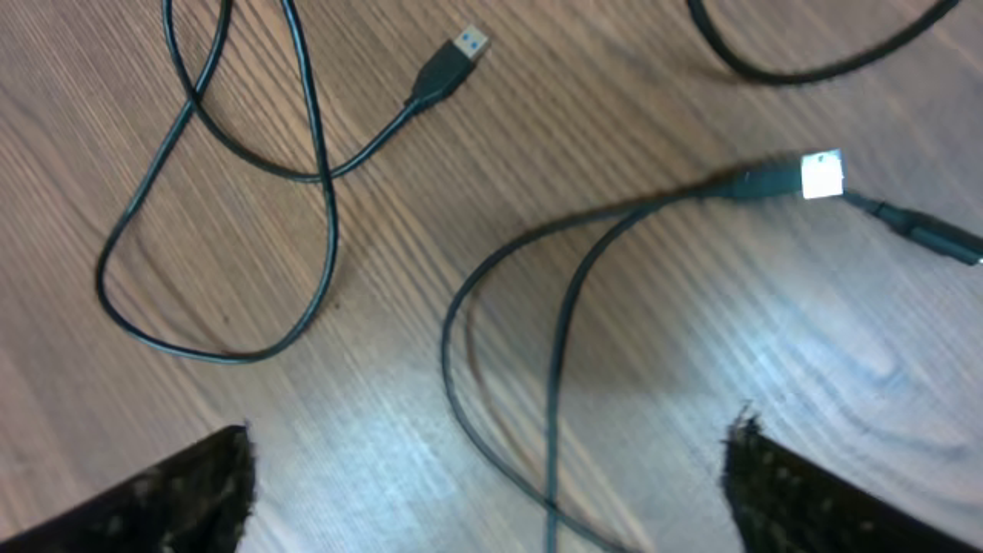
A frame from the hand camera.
**Question:** Which ways, and how much each, should the gripper shift so its fingertips land on the USB plug near (449, 68)?
**Answer:** 0.020 meters left, then 0.058 meters up, then 0.177 meters forward

